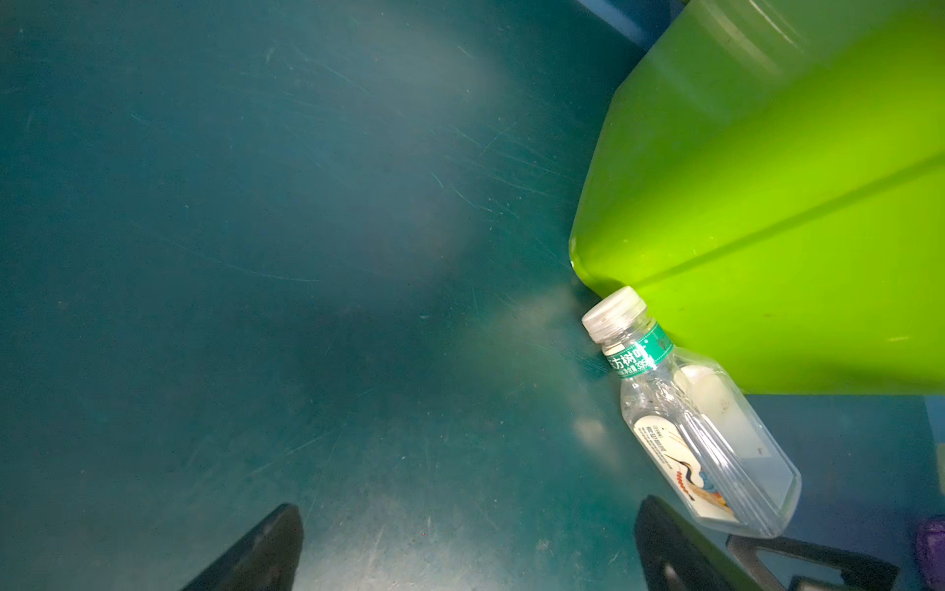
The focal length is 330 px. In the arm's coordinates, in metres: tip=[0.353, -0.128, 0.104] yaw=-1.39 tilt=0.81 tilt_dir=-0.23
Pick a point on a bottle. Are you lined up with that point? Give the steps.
Bottle: pixel (700, 424)
Spot straight below the gripper: (396, 458)
Error right in the picture: about 0.152 m
Error up in the picture: about 0.015 m
Picture right, in the arm's axes = (cos(yaw), sin(yaw)) = (cos(-1.39), sin(-1.39)) = (0.180, -0.984)
Picture up, in the arm's axes = (-sin(yaw), cos(yaw)) = (0.984, 0.180)
Move = error right * picture right + error up * picture up = 0.152 * (0.180, -0.984) + 0.015 * (0.984, 0.180) = (0.042, -0.147) m
Target = tip + move = (0.353, -0.128) + (0.042, -0.147) = (0.395, -0.275) m
Distance to move = sqrt(0.042^2 + (-0.147)^2) = 0.153 m
Lined up (within 0.02 m)? 0.153 >= 0.02, so no
